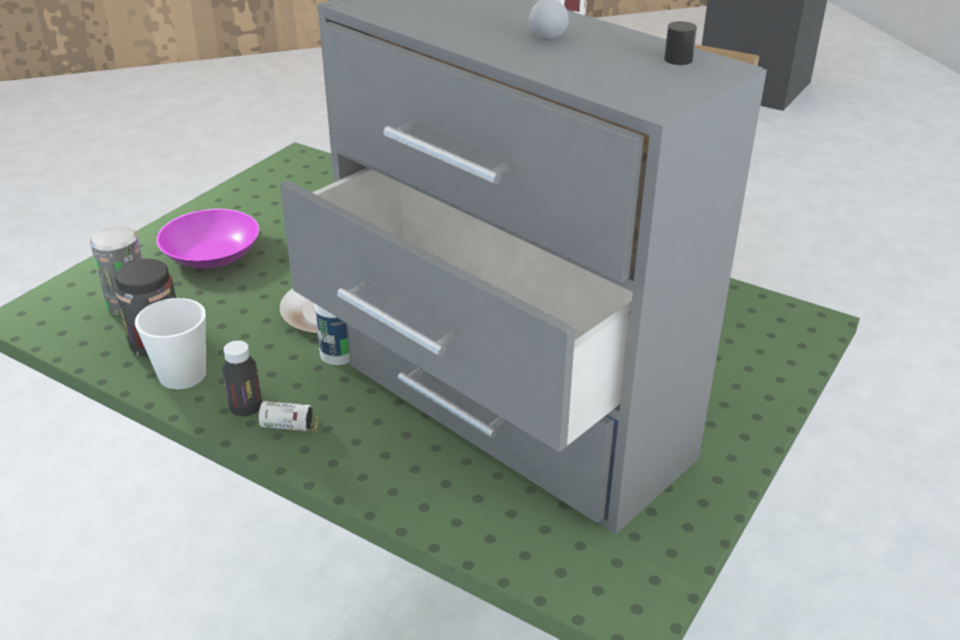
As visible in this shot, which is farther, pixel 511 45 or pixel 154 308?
pixel 154 308

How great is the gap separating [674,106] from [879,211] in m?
2.49

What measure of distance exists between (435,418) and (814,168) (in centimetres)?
247.1

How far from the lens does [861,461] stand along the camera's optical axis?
2.24m

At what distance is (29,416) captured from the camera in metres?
2.36

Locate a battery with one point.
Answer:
(285,416)

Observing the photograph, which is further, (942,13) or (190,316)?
(942,13)

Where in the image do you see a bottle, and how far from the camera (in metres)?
[241,380], 1.293 metres

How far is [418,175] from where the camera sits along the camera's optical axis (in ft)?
3.64

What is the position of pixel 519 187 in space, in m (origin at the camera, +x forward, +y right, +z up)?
(1.007, 0.039, 0.131)

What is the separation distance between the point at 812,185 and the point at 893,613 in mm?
1719

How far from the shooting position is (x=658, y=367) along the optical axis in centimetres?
106.4

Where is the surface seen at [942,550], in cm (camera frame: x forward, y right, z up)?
(203.6, 92.6, -46.1)

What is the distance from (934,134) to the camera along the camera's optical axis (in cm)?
359.8

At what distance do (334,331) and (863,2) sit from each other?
394.7 centimetres

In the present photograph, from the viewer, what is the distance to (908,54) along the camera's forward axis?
4220 millimetres

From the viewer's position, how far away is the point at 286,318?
4.863 feet

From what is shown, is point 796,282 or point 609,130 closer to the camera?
point 609,130

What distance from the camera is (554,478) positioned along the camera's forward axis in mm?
1178
